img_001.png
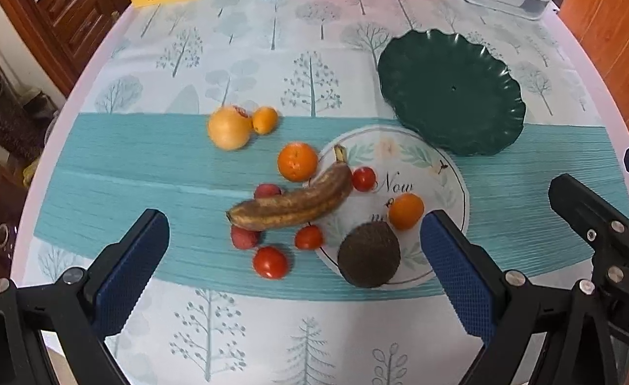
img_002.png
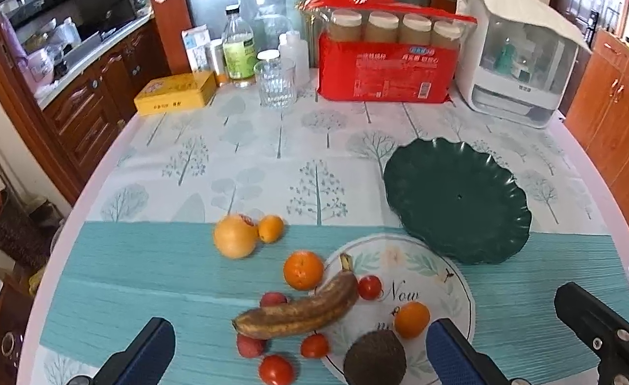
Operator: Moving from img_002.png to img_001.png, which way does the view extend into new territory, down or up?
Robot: Down.
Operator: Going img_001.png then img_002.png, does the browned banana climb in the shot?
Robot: No.
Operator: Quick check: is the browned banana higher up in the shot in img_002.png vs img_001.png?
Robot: No.
